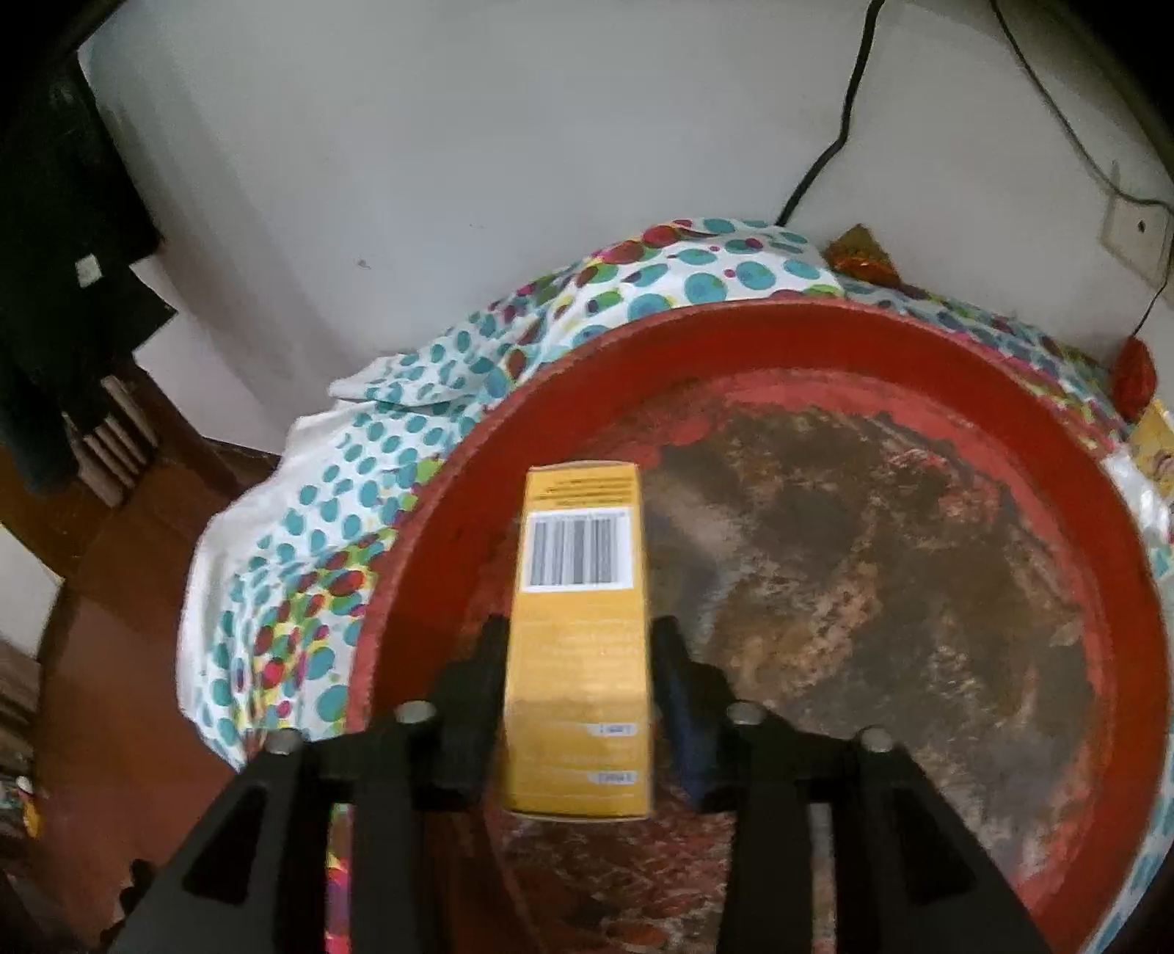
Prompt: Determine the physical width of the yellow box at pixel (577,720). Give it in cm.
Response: Looks like 2.9 centimetres.

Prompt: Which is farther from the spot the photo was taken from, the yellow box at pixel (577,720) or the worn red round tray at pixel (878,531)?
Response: The worn red round tray is more distant.

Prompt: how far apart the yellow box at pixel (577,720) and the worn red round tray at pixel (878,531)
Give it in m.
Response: Roughly 0.138 metres in a straight line.

